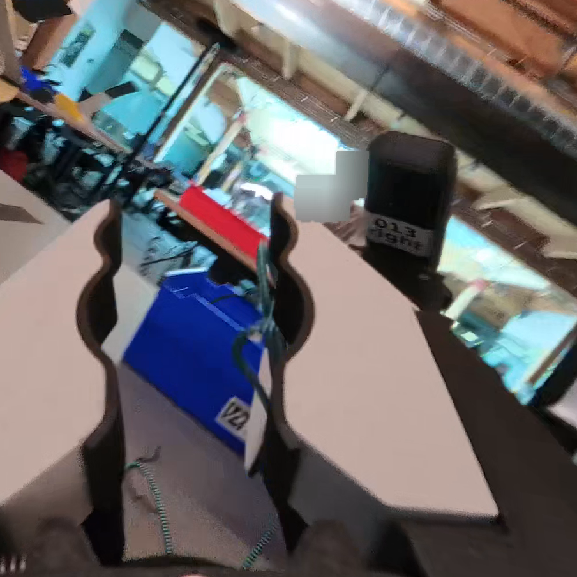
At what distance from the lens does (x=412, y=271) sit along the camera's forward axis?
1.050 feet

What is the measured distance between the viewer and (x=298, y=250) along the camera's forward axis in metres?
0.111

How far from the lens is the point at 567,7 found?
3937 mm

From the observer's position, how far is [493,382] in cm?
8.7

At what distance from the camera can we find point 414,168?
0.861 feet

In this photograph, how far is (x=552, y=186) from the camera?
4.543m

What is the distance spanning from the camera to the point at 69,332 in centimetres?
8.3

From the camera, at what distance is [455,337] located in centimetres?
9.4

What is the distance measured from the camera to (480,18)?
4.201m
